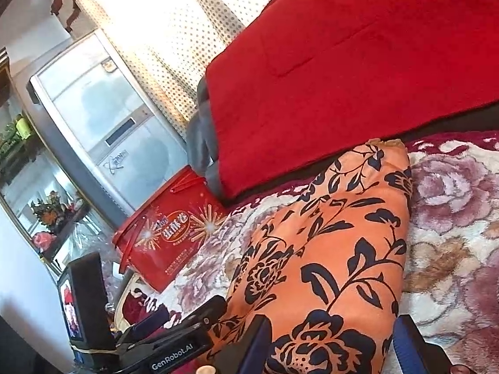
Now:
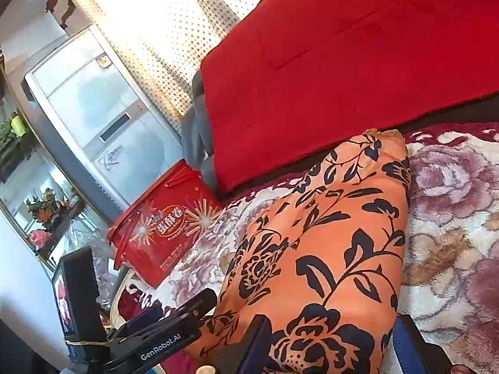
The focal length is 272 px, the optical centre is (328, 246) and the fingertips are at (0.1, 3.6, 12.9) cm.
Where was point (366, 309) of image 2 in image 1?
[367, 315]
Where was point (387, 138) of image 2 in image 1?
[390, 147]
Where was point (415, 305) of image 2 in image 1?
[415, 311]
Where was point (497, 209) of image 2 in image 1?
[496, 217]
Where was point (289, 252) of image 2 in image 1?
[294, 259]
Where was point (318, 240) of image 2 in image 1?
[322, 248]
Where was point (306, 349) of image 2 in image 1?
[310, 353]
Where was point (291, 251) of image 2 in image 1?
[296, 258]
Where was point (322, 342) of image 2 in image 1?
[326, 346]
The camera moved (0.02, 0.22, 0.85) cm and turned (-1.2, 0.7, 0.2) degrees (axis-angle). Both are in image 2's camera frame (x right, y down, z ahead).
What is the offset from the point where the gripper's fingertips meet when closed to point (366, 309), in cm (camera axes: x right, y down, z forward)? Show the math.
Same point in image 1: (367, 315)
Lens distortion: small
Corrected for the turn = (367, 315) rotated by (1.2, -0.7, -0.2) degrees = (364, 309)
Disparity in x = 364 - 366 = -2 px, too small to triangulate
Estimated depth ≈ 16.2 cm
Right of the camera ≈ 2.3 cm
Down from the camera ≈ 3.9 cm
Offset = (right, down, depth) - fingertips = (2.3, 3.9, 16.2) - (0.1, 3.6, 12.9) = (2.2, 0.3, 3.3) cm
Between the fingers? no
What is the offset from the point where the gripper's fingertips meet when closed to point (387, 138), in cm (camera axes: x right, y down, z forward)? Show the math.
Same point in image 1: (390, 147)
Lens distortion: small
Corrected for the turn = (390, 147) rotated by (1.2, -0.7, -0.2) degrees = (387, 141)
Disparity in y = 141 - 138 = 3 px, too small to triangulate
Estimated depth ≈ 29.3 cm
Right of the camera ≈ 6.9 cm
Down from the camera ≈ -12.6 cm
Offset = (right, down, depth) - fingertips = (6.9, -12.6, 29.3) - (0.1, 3.6, 12.9) = (6.8, -16.2, 16.4) cm
Between the fingers? no
